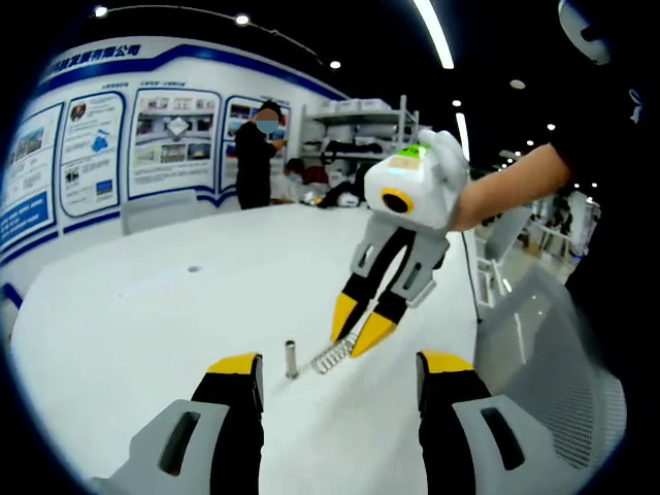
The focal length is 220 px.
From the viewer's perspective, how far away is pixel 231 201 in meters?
2.255

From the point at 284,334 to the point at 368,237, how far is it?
7.99 inches

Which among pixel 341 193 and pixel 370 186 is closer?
pixel 370 186

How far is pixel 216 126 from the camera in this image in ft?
5.738

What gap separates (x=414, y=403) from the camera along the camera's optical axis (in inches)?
8.04

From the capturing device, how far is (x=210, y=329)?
0.291m

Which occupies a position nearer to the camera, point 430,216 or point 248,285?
point 430,216

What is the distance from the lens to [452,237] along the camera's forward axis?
0.982 meters

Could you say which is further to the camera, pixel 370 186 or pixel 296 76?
pixel 296 76

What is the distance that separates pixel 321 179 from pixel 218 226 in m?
2.158

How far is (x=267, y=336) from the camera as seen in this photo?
300 millimetres

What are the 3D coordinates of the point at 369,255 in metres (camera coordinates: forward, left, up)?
(0.203, -0.032, -0.002)

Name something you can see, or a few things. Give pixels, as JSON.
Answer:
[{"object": "spring", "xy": [331, 355]}]

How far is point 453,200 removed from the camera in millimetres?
155

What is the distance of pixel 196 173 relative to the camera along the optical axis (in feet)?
5.835

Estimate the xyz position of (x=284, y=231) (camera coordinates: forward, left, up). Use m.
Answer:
(0.821, 0.197, 0.081)

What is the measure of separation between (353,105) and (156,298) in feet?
9.637

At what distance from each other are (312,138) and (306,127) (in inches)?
8.70
